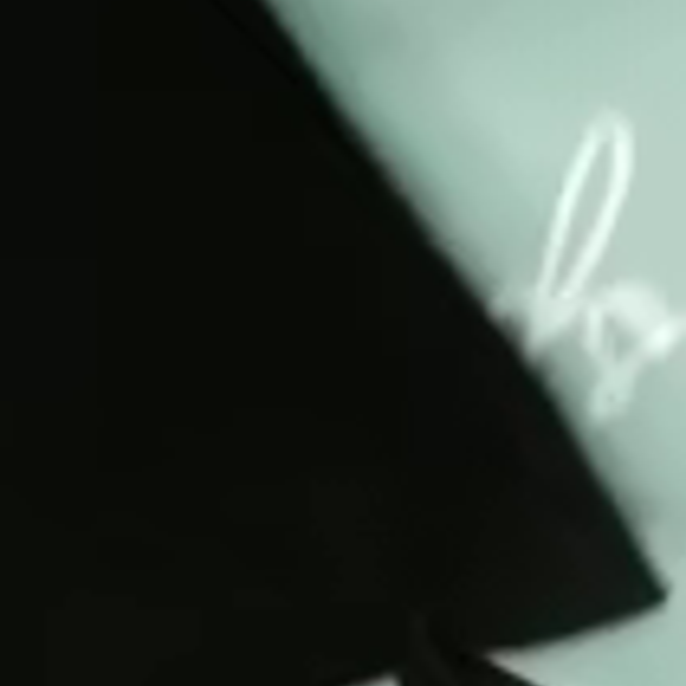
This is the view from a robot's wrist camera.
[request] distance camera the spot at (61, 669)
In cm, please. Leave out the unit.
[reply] 28.4
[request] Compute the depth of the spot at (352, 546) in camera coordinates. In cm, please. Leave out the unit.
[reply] 25.1
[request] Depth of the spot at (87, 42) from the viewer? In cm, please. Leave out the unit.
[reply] 22.7
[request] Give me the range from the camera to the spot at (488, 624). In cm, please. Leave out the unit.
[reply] 25.0
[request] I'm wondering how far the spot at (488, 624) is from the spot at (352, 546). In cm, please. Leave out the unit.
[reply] 2.5
